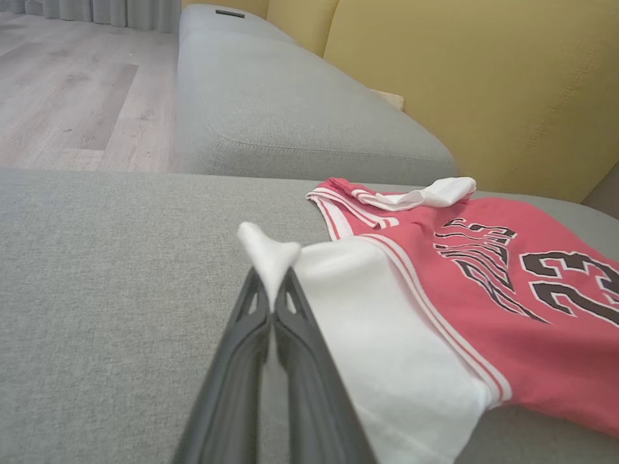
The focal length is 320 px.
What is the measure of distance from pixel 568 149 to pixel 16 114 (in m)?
1.679

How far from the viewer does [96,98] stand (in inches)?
52.17

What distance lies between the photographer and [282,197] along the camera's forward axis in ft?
1.054

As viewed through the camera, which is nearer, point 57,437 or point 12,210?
point 57,437

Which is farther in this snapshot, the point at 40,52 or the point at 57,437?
the point at 40,52

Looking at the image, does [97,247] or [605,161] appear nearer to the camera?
[97,247]

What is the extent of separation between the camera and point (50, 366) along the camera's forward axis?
13.4cm

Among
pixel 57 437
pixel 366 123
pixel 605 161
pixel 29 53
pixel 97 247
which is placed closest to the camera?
pixel 57 437

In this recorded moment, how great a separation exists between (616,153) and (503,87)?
0.289m

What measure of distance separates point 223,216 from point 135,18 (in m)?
3.565

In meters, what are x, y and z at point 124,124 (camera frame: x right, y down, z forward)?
(-0.737, -0.435, 1.190)

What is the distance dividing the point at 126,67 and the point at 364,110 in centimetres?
177.0

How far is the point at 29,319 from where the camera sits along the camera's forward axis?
0.148m

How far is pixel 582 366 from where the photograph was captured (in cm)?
18.3

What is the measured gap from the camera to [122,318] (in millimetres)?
163

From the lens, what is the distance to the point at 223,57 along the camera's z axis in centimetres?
83.6

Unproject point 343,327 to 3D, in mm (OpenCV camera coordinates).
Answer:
(12, 36, 119)

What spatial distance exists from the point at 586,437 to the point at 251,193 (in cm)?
29.9

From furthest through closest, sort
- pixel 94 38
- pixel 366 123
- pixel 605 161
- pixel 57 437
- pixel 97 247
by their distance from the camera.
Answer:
pixel 94 38 → pixel 605 161 → pixel 366 123 → pixel 97 247 → pixel 57 437

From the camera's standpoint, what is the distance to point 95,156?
954mm

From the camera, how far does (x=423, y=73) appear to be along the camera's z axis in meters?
0.895

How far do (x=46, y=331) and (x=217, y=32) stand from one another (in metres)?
1.282

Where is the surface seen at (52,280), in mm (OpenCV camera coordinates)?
(-156, 29, 171)
